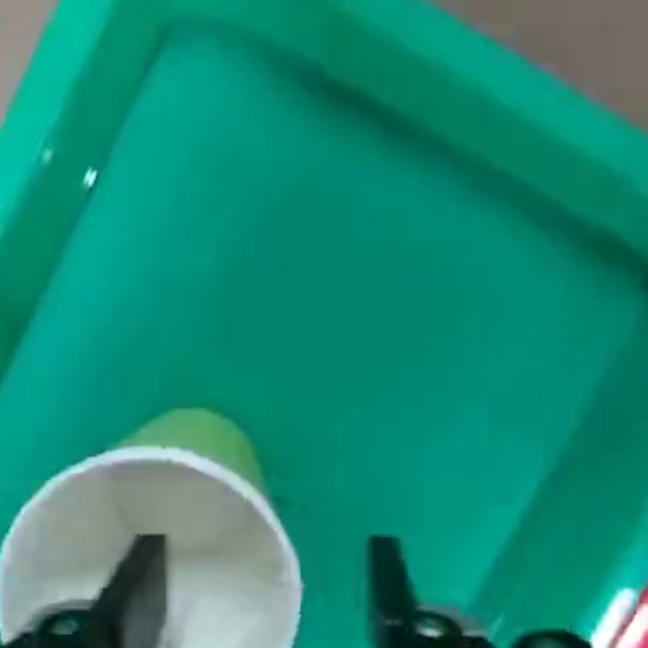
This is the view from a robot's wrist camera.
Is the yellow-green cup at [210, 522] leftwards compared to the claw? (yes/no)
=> Yes
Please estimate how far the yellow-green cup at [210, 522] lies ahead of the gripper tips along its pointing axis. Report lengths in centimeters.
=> Estimated 5.5 cm.
